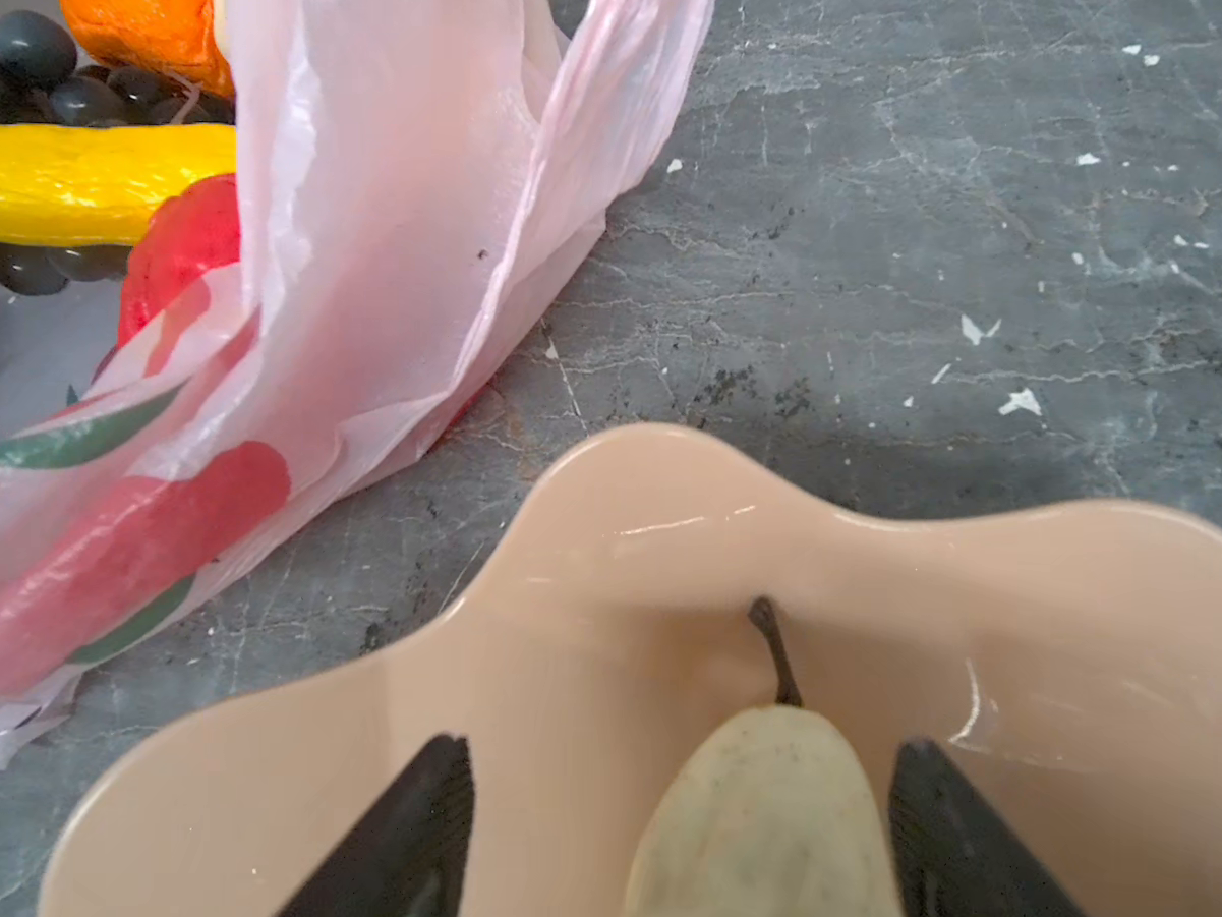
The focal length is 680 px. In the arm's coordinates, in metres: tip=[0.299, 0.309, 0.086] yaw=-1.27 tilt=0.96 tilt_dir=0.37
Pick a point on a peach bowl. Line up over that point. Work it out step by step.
Peach bowl: at (1122, 612)
Spot straight below the gripper: (706, 767)
Error right in the picture ~ 0.074 m
Error up in the picture ~ 0.021 m
Picture right, in the arm's axes = (cos(yaw), sin(yaw)) = (cos(-1.27), sin(-1.27)) = (0.296, -0.955)
Picture up, in the arm's axes = (-sin(yaw), cos(yaw)) = (0.955, 0.296)
Move = error right * picture right + error up * picture up = 0.074 * (0.296, -0.955) + 0.021 * (0.955, 0.296) = (0.042, -0.064) m
Goal = tip + move = (0.299, 0.309) + (0.042, -0.064) = (0.341, 0.245) m
Distance to move = sqrt(0.042**2 + (-0.064)**2) = 0.077 m
Lined up before the move (within 0.02 m)? 0.077 >= 0.02, so no
